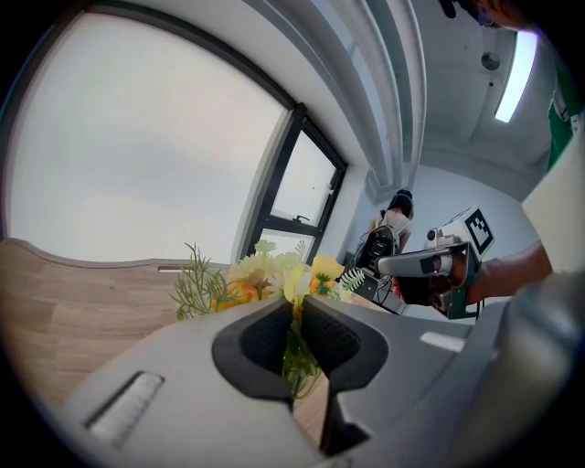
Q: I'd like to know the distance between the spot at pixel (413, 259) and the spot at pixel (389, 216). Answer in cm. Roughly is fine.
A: 130 centimetres
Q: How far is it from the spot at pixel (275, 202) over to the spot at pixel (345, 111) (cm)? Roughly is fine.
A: 87 centimetres
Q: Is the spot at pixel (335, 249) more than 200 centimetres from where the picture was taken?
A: No
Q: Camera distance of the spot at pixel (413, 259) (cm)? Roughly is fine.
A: 15 centimetres
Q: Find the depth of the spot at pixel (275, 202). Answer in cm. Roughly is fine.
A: 109 centimetres
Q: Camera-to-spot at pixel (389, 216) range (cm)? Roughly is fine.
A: 117 centimetres
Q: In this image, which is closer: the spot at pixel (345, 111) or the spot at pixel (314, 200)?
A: The spot at pixel (345, 111)
